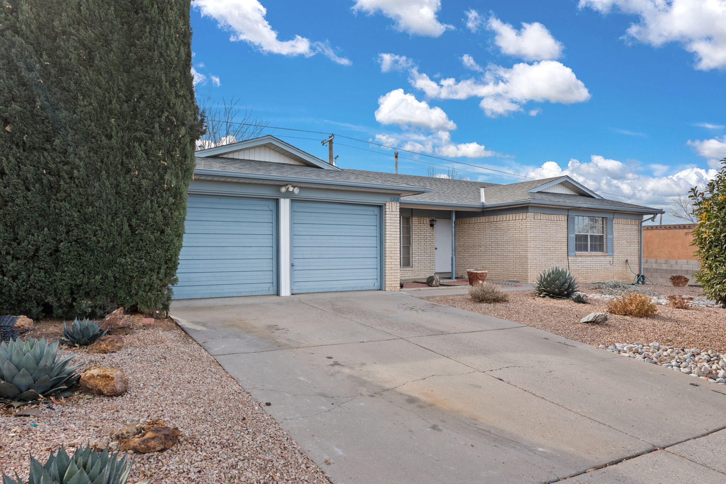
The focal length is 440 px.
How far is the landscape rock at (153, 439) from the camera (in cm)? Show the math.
Edges: (120, 447), (180, 432)
Actual size ~ 39.1 cm
Apparent size = sqrt((180 - 120)**2 + (447 - 432)**2) = 62 px
Distance from the camera = focal length * actual size / apparent size = 440 * 39.1 / 62 = 277.5 cm
